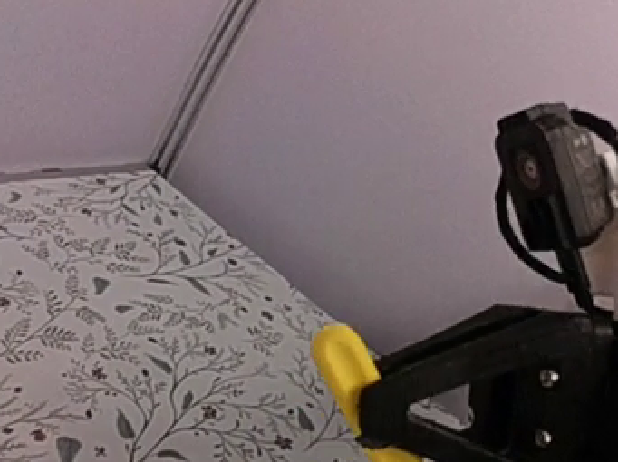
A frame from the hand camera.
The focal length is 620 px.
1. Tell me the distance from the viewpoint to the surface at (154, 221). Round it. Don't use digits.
Seventy-nine centimetres
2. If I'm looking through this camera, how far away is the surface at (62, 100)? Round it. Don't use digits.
Seventy-four centimetres
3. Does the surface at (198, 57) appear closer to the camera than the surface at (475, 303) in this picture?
Nope
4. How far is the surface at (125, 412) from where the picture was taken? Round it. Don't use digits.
Forty-nine centimetres
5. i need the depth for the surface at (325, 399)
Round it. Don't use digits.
Sixty-four centimetres
